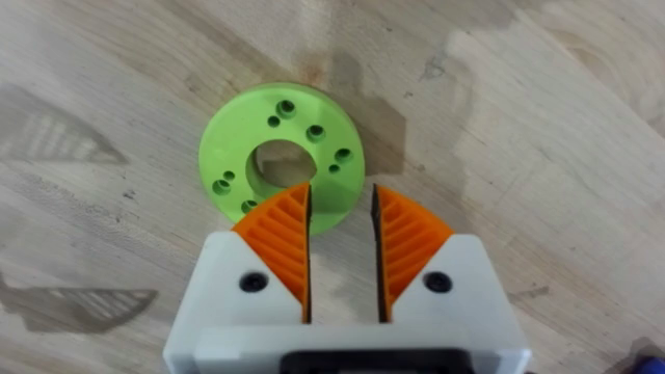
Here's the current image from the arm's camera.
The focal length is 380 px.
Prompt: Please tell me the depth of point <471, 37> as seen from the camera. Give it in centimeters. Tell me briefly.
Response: From the lens, point <471, 37> is about 18.7 cm away.

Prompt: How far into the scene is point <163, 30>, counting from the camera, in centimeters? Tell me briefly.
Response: From the lens, point <163, 30> is about 18.5 cm away.

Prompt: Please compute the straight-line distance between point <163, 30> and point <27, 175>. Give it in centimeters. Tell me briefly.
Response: Point <27, 175> lies at a distance from point <163, 30> of about 12.4 cm.

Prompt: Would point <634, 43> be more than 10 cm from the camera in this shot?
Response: yep

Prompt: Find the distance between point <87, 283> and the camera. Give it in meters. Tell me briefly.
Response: Point <87, 283> appears at a camera distance of 0.258 m.

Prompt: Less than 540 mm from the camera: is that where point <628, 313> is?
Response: yep

